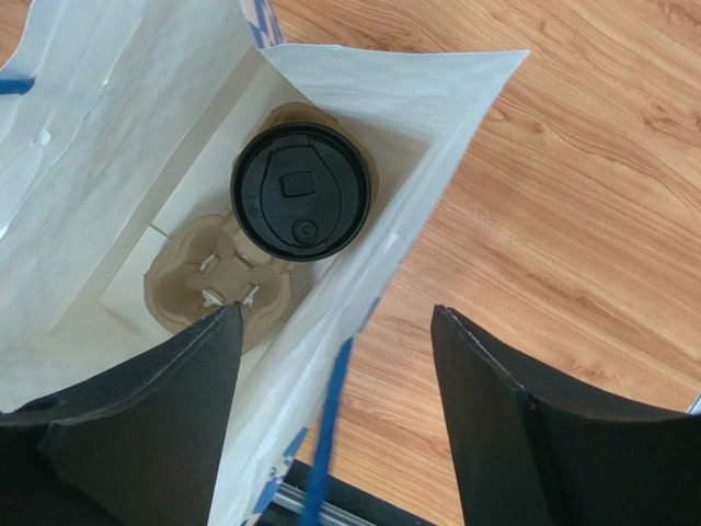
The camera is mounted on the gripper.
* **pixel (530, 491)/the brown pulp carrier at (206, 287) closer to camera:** pixel (530, 491)
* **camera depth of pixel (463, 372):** 4 inches
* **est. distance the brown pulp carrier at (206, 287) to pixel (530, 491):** 14 inches
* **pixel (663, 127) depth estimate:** 16 inches
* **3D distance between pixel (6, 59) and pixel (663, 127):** 22 inches
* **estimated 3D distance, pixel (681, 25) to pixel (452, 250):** 11 inches
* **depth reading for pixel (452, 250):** 17 inches
